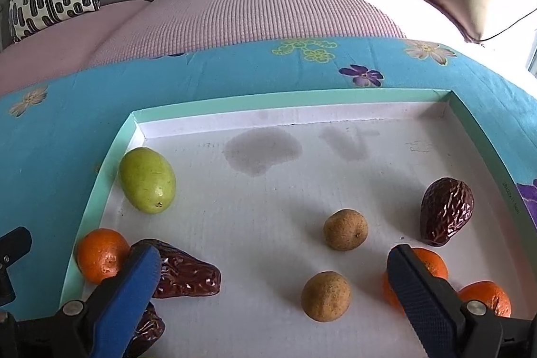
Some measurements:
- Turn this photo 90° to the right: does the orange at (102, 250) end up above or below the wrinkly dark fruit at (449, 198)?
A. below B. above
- B.
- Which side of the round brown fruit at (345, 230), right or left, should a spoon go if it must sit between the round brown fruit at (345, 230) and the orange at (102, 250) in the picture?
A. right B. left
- B.
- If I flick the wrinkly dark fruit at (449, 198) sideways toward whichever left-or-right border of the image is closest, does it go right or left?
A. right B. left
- A.
